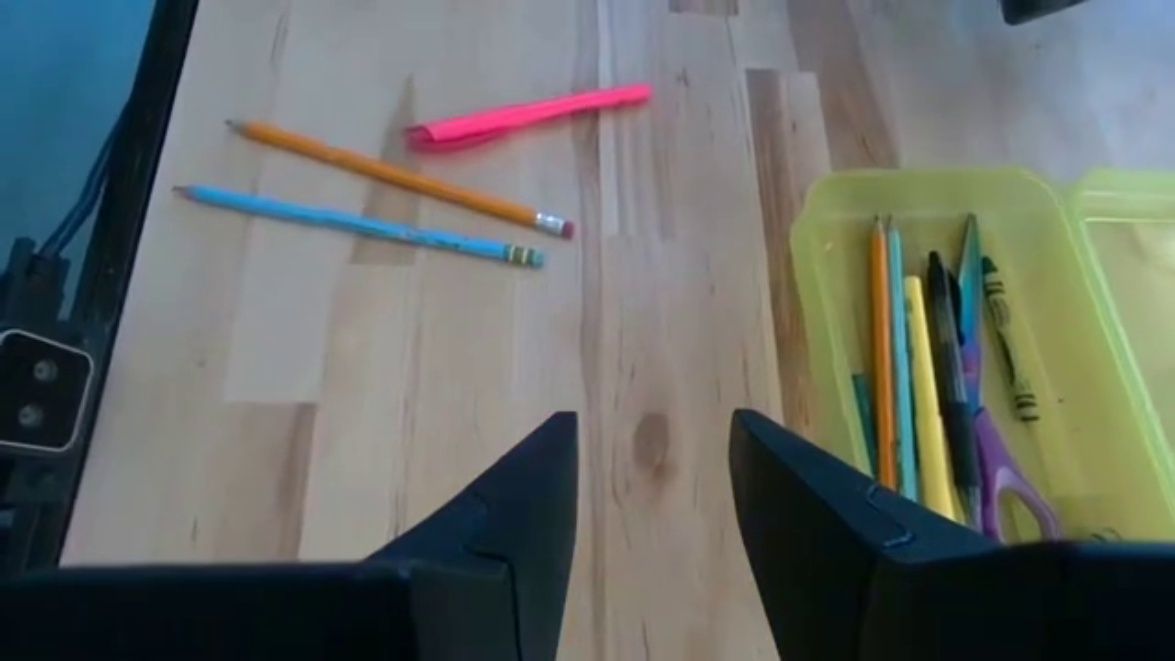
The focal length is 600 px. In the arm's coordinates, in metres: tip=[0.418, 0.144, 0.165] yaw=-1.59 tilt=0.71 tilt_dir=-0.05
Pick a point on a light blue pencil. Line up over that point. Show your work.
Light blue pencil: at (333, 219)
Where the gripper would land: (611, 503)
Gap right in the image ≈ -0.141 m
Gap up in the image ≈ 0.134 m
Image right, in the arm's axes = (cos(yaw), sin(yaw)) = (cos(-1.59), sin(-1.59)) = (-0.019, -1.000)
Image up, in the arm's axes = (-sin(yaw), cos(yaw)) = (1.000, -0.019)
Move = gap right × image right + gap up × image up = -0.141 × (-0.019, -1.000) + 0.134 × (1.000, -0.019) = (0.137, 0.138) m
Goal = tip + move = (0.418, 0.144) + (0.137, 0.138) = (0.555, 0.282) m
Length of the move = √(0.137² + 0.138²) = 0.194 m
Lined up to begin with (within 0.02 m)? 0.194 ≥ 0.02, so no
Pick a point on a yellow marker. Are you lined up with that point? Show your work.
Yellow marker: at (928, 448)
Where the gripper would land: (611, 503)
Gap right in the image ≈ 0.144 m
Gap up in the image ≈ 0.024 m
Image right, in the arm's axes = (cos(yaw), sin(yaw)) = (cos(-1.59), sin(-1.59)) = (-0.019, -1.000)
Image up, in the arm's axes = (-sin(yaw), cos(yaw)) = (1.000, -0.019)
Move = gap right × image right + gap up × image up = 0.144 × (-0.019, -1.000) + 0.024 × (1.000, -0.019) = (0.021, -0.144) m
Goal = tip + move = (0.418, 0.144) + (0.021, -0.144) = (0.439, 0.000) m
Length of the move = √(0.021² + (-0.144)²) = 0.146 m
Lined up (within 0.02 m)? 0.146 ≥ 0.02, so no
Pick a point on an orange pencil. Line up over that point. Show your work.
Orange pencil: at (259, 131)
Where the gripper would land: (611, 503)
Gap right in the image ≈ -0.185 m
Gap up in the image ≈ 0.182 m
Image right, in the arm's axes = (cos(yaw), sin(yaw)) = (cos(-1.59), sin(-1.59)) = (-0.019, -1.000)
Image up, in the arm's axes = (-sin(yaw), cos(yaw)) = (1.000, -0.019)
Move = gap right × image right + gap up × image up = -0.185 × (-0.019, -1.000) + 0.182 × (1.000, -0.019) = (0.186, 0.182) m
Goal = tip + move = (0.418, 0.144) + (0.186, 0.182) = (0.604, 0.326) m
Length of the move = √(0.186² + 0.182²) = 0.260 m
Lined up to begin with (within 0.02 m)? 0.260 ≥ 0.02, so no
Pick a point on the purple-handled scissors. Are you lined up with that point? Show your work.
Purple-handled scissors: at (1001, 476)
Where the gripper would land: (611, 503)
Gap right in the image ≈ 0.182 m
Gap up in the image ≈ 0.012 m
Image right, in the arm's axes = (cos(yaw), sin(yaw)) = (cos(-1.59), sin(-1.59)) = (-0.019, -1.000)
Image up, in the arm's axes = (-sin(yaw), cos(yaw)) = (1.000, -0.019)
Move = gap right × image right + gap up × image up = 0.182 × (-0.019, -1.000) + 0.012 × (1.000, -0.019) = (0.009, -0.182) m
Goal = tip + move = (0.418, 0.144) + (0.009, -0.182) = (0.427, -0.038) m
Length of the move = √(0.009² + (-0.182)²) = 0.182 m
Lined up (within 0.02 m)? 0.182 ≥ 0.02, so no
